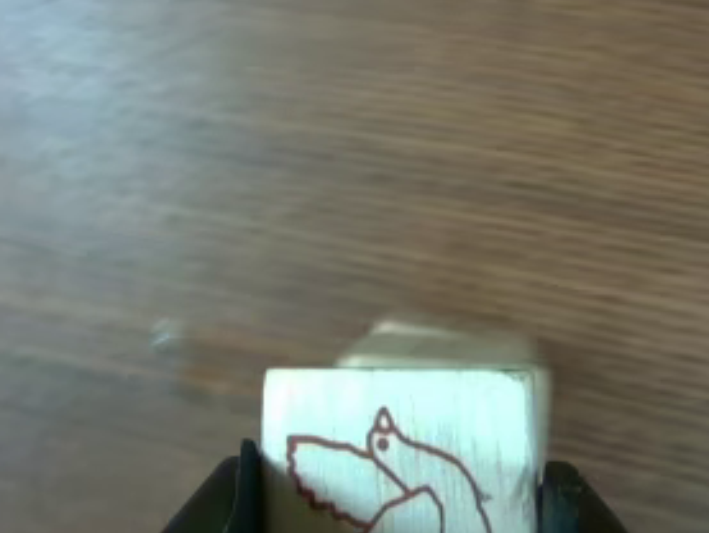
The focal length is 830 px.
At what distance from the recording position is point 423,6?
0.603ft

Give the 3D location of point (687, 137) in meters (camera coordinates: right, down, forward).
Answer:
(0.073, -0.028, 0.175)

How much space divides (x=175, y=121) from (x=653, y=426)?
12.8cm

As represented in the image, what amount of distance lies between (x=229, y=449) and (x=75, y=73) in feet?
0.313

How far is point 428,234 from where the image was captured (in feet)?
0.610

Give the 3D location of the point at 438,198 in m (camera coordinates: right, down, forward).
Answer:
(0.019, -0.015, 0.185)

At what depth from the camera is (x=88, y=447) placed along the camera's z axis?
0.202 meters

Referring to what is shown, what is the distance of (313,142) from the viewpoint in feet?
0.622

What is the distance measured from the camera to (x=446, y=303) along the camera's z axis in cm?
18.6

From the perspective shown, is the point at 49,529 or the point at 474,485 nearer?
the point at 474,485

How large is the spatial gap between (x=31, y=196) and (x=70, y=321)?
0.031m

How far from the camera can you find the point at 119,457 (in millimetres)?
201

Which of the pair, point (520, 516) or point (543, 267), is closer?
point (520, 516)

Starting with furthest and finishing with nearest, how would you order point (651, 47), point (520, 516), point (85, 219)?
point (85, 219), point (651, 47), point (520, 516)

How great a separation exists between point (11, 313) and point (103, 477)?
0.146 ft

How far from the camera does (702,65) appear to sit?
6.84 inches

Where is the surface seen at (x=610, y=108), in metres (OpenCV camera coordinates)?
(0.057, -0.035, 0.178)

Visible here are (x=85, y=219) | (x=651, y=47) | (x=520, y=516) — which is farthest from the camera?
(x=85, y=219)

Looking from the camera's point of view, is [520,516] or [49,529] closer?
[520,516]

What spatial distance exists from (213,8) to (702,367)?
5.37 inches

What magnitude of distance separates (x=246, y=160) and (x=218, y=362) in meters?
0.047

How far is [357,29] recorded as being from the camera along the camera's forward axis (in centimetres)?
18.7

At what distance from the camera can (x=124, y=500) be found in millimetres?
201
